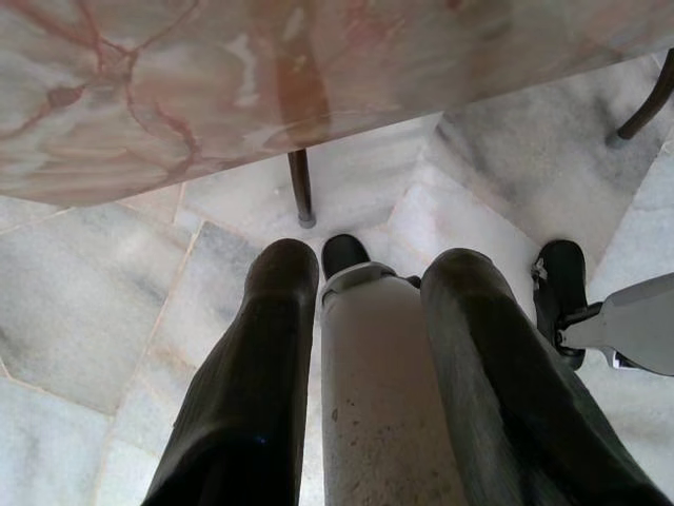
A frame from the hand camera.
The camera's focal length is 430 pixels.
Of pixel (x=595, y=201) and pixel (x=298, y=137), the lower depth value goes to pixel (x=298, y=137).
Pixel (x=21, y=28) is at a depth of 15.0 cm.
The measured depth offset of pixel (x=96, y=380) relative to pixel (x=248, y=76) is 42.4 cm.
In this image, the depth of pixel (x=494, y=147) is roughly 63.0 cm.
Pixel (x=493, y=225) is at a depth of 63.6 cm.
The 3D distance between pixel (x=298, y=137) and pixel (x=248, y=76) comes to 12.8 cm.
